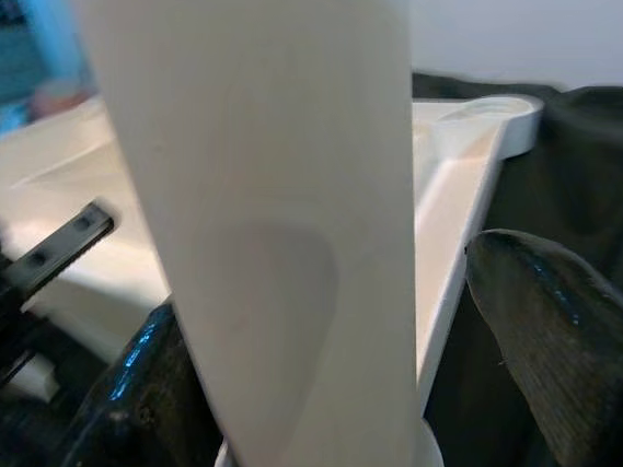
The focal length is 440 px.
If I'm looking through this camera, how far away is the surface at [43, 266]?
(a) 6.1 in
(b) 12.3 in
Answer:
(a) 6.1 in
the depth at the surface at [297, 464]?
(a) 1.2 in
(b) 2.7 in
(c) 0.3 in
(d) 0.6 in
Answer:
(b) 2.7 in
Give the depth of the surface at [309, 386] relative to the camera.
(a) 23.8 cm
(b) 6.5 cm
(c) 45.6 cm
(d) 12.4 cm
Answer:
(b) 6.5 cm
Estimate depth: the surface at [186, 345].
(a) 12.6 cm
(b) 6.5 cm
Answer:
(b) 6.5 cm
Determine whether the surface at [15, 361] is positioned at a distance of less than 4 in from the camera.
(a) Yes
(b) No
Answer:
(b) No
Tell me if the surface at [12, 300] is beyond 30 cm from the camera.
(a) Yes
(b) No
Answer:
(b) No
